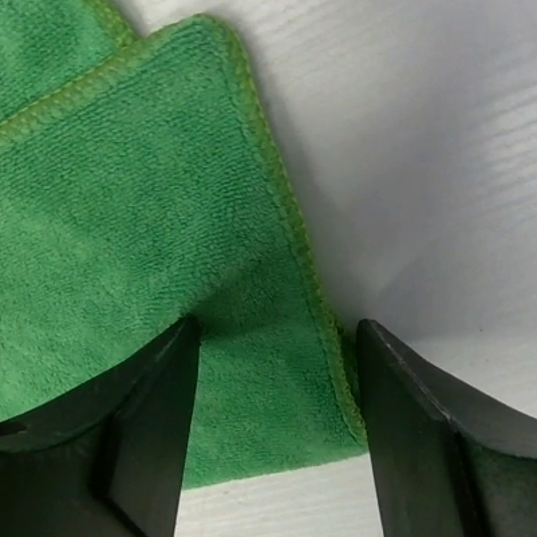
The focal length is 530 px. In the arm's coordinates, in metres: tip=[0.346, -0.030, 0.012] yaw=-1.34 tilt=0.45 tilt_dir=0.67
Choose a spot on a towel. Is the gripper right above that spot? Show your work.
Towel: pixel (85, 247)
Spot straight below the gripper: (277, 328)
Error right in the picture: about -0.056 m
Error up in the picture: about 0.020 m
Picture right, in the arm's axes = (cos(yaw), sin(yaw)) = (cos(-1.34), sin(-1.34)) = (0.229, -0.973)
Picture up, in the arm's axes = (-sin(yaw), cos(yaw)) = (0.973, 0.229)
Move = error right * picture right + error up * picture up = -0.056 * (0.229, -0.973) + 0.020 * (0.973, 0.229) = (0.007, 0.059) m
Target = tip + move = (0.346, -0.030) + (0.007, 0.059) = (0.353, 0.029) m
Length of the move = sqrt(0.007^2 + 0.059^2) = 0.059 m
Lined up (within 0.02 m)? 0.059 >= 0.02, so no
